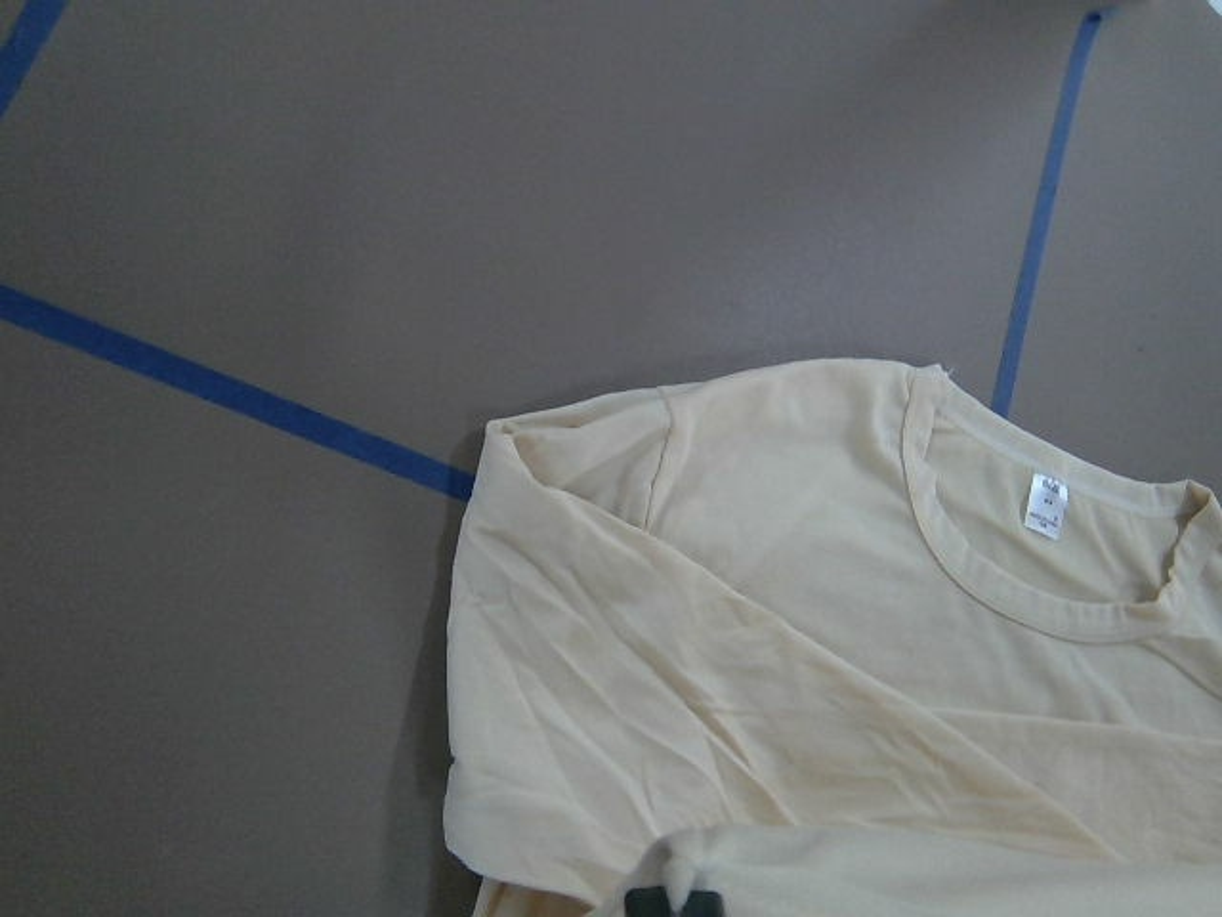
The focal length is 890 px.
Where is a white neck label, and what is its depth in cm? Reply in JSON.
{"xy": [1051, 495], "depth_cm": 40.2}
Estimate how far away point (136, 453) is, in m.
0.279
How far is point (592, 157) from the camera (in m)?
0.349
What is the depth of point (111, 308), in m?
0.283
